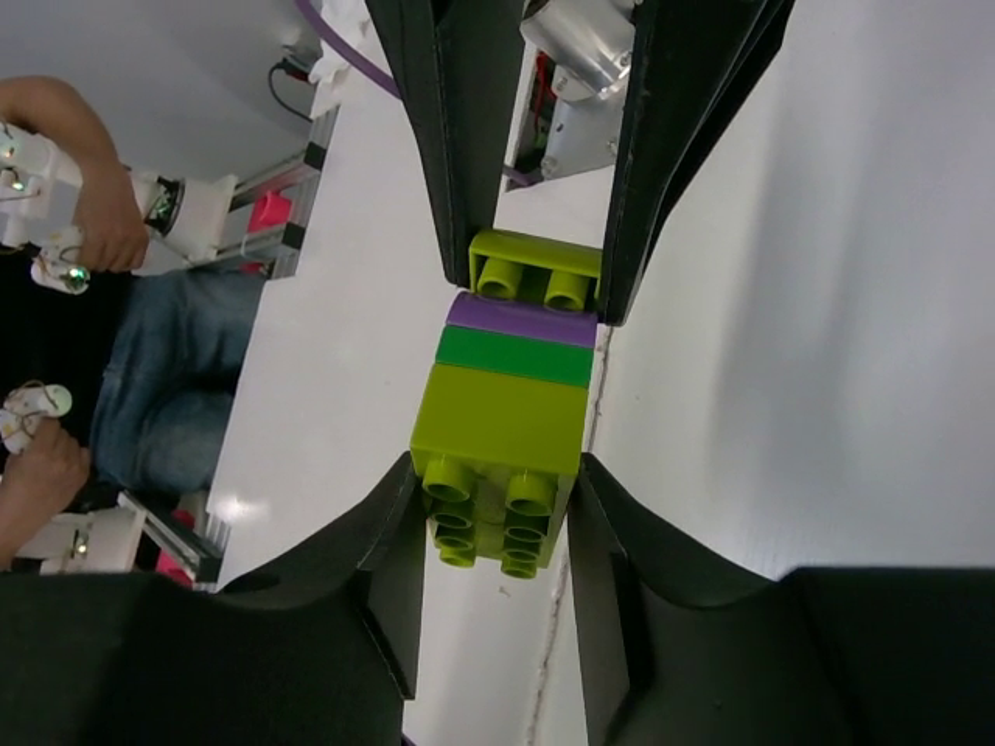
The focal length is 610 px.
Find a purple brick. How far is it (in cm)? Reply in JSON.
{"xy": [506, 317], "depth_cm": 13.1}
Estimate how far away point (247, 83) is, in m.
1.326
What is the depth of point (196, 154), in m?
1.673
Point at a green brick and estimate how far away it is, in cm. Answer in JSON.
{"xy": [468, 348], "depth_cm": 12.5}
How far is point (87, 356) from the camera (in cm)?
96.6
